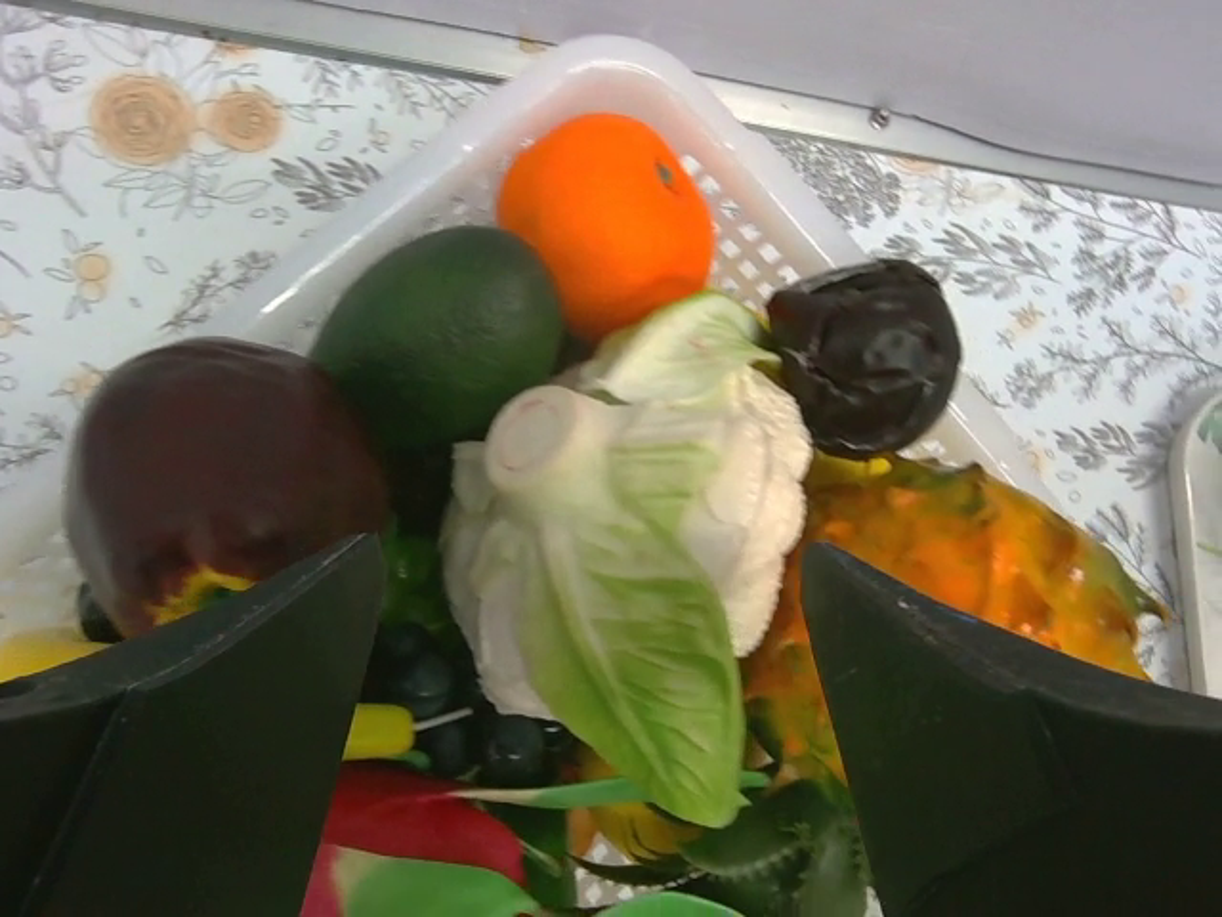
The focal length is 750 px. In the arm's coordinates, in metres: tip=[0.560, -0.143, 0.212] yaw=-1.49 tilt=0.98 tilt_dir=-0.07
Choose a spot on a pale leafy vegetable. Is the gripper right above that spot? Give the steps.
Pale leafy vegetable: at (631, 516)
Where the gripper would land: (563, 552)
Offset right in the picture ≈ 0.016 m
Offset up in the picture ≈ 0.009 m
Picture right, in the arm's axes = (cos(yaw), sin(yaw)) = (cos(-1.49), sin(-1.49)) = (0.081, -0.997)
Picture up, in the arm's axes = (-sin(yaw), cos(yaw)) = (0.997, 0.081)
Move = offset right * picture right + offset up * picture up = 0.016 * (0.081, -0.997) + 0.009 * (0.997, 0.081) = (0.010, -0.015) m
Goal = tip + move = (0.560, -0.143) + (0.010, -0.015) = (0.570, -0.158) m
Length of the move = sqrt(0.010^2 + (-0.015)^2) = 0.018 m
Lined up (within 0.02 m)? 0.018 < 0.02, so yes
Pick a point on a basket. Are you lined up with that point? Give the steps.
Basket: at (631, 77)
Where the gripper would land: (563, 552)
Offset right in the picture ≈ 0.028 m
Offset up in the picture ≈ 0.150 m
Picture right, in the arm's axes = (cos(yaw), sin(yaw)) = (cos(-1.49), sin(-1.49)) = (0.081, -0.997)
Picture up, in the arm's axes = (-sin(yaw), cos(yaw)) = (0.997, 0.081)
Move = offset right * picture right + offset up * picture up = 0.028 * (0.081, -0.997) + 0.150 * (0.997, 0.081) = (0.152, -0.016) m
Goal = tip + move = (0.560, -0.143) + (0.152, -0.016) = (0.712, -0.159) m
Length of the move = sqrt(0.152^2 + (-0.016)^2) = 0.153 m
Lined up (within 0.02 m)? 0.153 >= 0.02, so no
